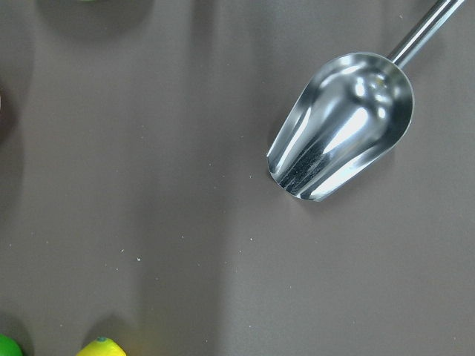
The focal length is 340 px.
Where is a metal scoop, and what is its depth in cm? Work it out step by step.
Pixel: (352, 113)
Edges: (327, 63), (410, 118)
Span in pixels = sqrt((410 - 327)^2 + (118 - 63)^2) = 100 px
Actual span: about 8.8 cm
Depth = focal length * actual span / span in pixels = 340 * 8.8 / 100 = 29.9 cm
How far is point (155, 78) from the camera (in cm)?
36.2
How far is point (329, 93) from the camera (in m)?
0.314
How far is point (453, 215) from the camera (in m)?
0.333
